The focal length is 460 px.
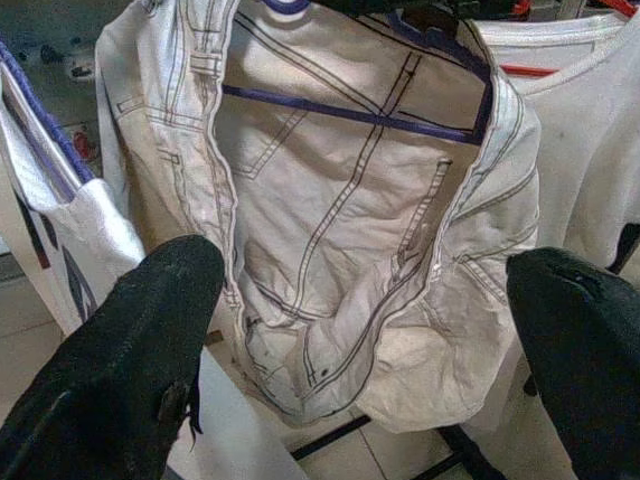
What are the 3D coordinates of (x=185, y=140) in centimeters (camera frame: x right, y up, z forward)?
(-8.7, 6.4, 29.1)

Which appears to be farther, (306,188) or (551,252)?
(306,188)

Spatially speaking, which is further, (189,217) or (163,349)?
(189,217)

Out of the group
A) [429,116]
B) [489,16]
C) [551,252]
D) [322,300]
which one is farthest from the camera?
[322,300]

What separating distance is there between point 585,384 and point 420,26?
0.219 m

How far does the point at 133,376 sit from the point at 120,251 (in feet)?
0.412

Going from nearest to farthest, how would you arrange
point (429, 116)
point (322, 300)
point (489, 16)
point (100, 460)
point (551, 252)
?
point (100, 460) → point (551, 252) → point (489, 16) → point (429, 116) → point (322, 300)

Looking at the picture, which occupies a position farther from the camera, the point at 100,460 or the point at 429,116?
the point at 429,116

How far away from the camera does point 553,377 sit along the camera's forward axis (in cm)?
8.4

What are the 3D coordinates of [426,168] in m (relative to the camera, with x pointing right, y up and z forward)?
(0.075, 0.050, 0.316)

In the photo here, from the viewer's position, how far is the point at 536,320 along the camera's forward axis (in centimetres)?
9.0

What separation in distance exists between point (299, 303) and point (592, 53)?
1.078 feet

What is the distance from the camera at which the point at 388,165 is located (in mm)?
324

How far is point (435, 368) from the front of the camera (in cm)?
42.4

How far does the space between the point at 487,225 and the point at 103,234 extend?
0.800ft

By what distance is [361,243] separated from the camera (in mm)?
372

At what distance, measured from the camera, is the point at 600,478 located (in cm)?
7.1

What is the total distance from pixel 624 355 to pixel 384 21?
23.6 centimetres

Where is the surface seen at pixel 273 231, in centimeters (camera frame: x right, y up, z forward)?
(-4.1, 0.8, 39.8)

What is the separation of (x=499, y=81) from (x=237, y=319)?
0.232 metres

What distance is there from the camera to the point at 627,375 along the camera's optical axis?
0.065 m

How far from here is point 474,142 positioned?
11.10 inches

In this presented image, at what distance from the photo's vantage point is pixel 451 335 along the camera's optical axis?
0.401m
